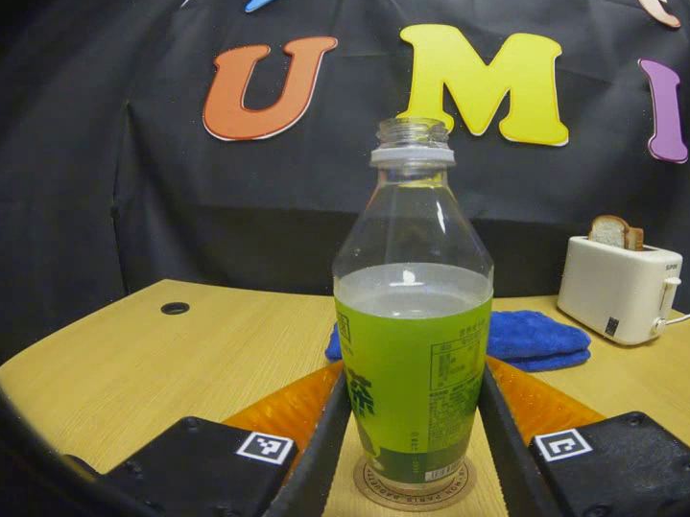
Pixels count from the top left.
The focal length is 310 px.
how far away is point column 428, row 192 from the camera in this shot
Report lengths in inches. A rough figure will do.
about 3 in

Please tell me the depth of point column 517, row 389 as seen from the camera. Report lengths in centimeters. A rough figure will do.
about 9 cm

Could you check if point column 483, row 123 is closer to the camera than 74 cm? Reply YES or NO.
YES

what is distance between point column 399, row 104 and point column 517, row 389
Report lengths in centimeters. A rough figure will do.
about 53 cm

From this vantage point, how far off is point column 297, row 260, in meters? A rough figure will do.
about 0.56 m

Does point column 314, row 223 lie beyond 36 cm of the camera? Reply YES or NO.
YES

